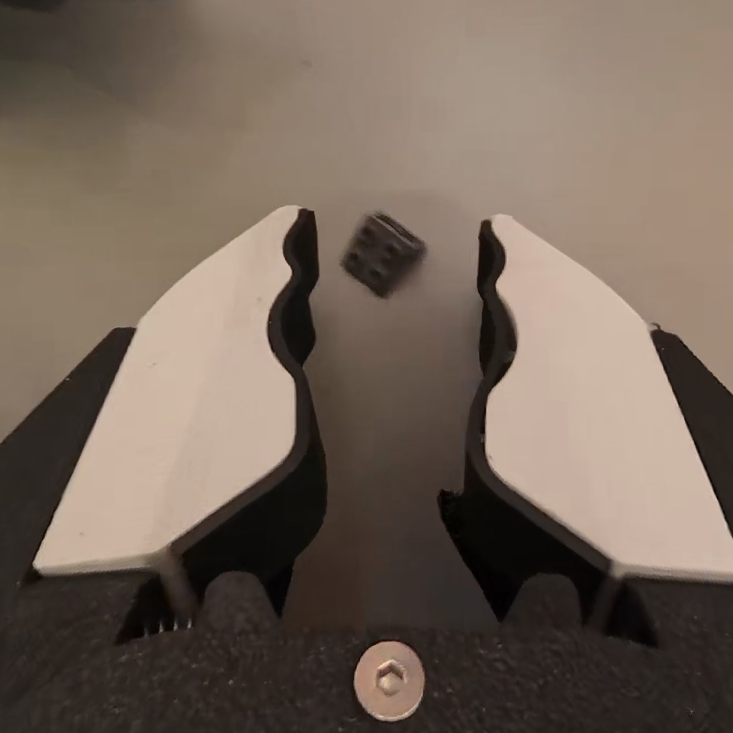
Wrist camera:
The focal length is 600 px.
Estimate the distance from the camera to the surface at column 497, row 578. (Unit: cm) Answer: about 14.5 cm
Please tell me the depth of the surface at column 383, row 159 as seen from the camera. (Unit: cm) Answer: about 16.6 cm
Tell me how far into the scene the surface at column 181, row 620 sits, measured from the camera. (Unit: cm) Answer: about 7.3 cm
